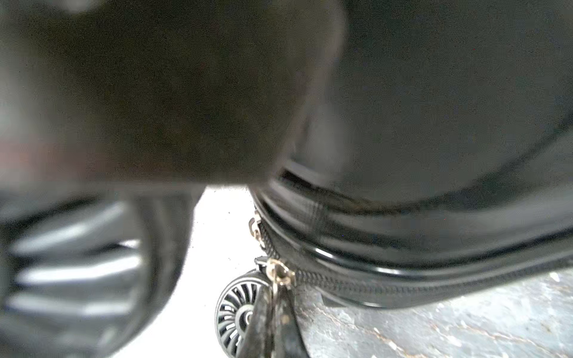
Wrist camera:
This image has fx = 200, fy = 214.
the spot at (502, 308) observed depth (centimetres): 14.2
the spot at (487, 329) observed depth (centimetres): 13.8
the spot at (251, 334) observed depth (centimetres): 6.4
the spot at (210, 321) observed depth (centimetres): 17.8
the spot at (386, 321) observed depth (centimetres): 15.2
the spot at (407, 337) observed depth (centimetres): 14.4
the spot at (245, 339) z-depth (centimetres): 6.3
